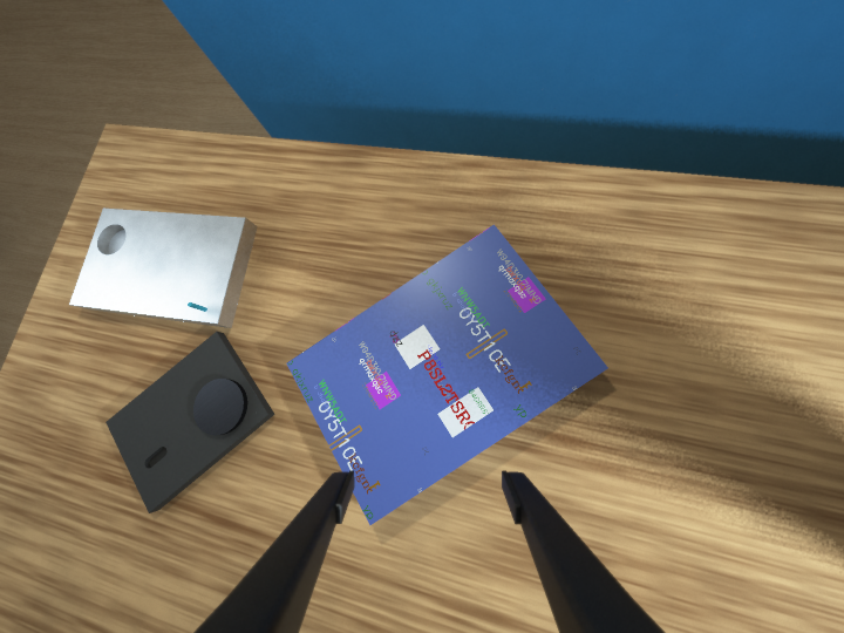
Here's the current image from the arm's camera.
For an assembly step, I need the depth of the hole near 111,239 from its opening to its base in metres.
0.012 m

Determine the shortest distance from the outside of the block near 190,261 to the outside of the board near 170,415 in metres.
0.006 m

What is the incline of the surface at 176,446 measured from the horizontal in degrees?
0°

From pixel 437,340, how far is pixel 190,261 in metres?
0.262 m

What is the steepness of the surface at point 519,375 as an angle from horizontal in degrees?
0°

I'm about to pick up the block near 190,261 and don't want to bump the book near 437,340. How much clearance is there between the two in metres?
0.085 m

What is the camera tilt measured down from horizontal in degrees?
74°

